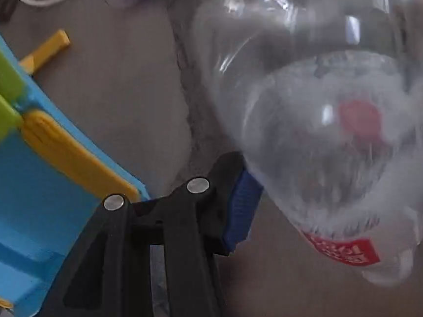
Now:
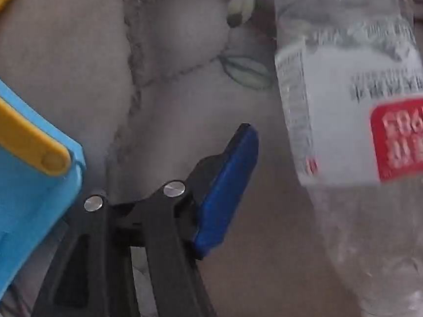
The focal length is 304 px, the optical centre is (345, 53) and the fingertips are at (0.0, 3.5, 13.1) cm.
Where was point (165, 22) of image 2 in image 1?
[217, 87]
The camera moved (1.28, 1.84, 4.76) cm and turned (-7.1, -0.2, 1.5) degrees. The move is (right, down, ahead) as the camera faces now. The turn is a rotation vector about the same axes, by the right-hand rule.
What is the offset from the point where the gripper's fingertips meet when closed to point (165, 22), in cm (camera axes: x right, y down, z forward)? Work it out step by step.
In image 1: (217, 87)
Lens distortion: too large to triangulate
Estimated depth ≈ 13.7 cm
Right of the camera ≈ -9.4 cm
Down from the camera ≈ -1.6 cm
From the fingertips = (right, down, depth) − fingertips = (-9.4, -1.6, 13.7) − (0.0, 3.5, 13.1) = (-9.4, -5.1, 0.6) cm
Between the fingers? no
